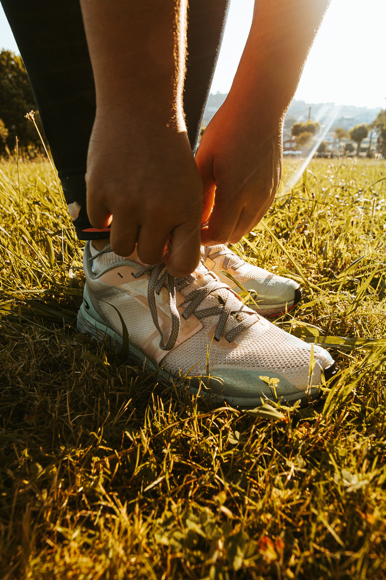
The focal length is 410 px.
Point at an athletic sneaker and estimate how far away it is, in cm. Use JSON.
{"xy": [197, 333], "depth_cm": 41.2}
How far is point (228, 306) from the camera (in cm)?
42.5
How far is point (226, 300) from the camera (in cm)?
43.1
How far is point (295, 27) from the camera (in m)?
0.37
